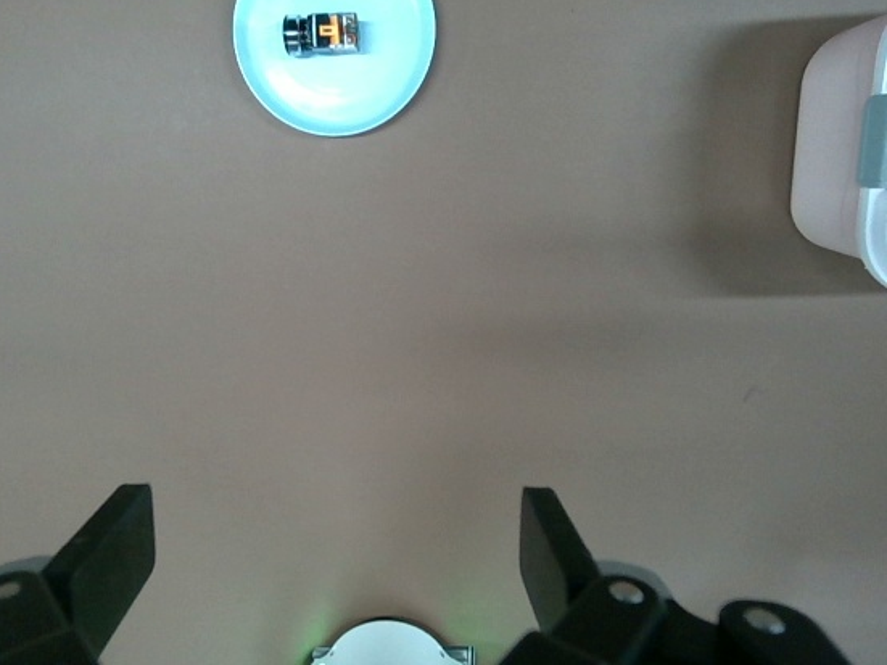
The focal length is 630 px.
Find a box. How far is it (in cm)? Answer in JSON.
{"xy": [842, 150], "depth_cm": 49.7}
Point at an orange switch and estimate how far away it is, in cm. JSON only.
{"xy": [327, 34], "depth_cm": 54.9}
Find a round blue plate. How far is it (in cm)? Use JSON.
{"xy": [340, 95], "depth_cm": 59.0}
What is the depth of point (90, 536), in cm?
12.3
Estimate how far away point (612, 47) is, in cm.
57.5
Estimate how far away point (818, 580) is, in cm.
67.6
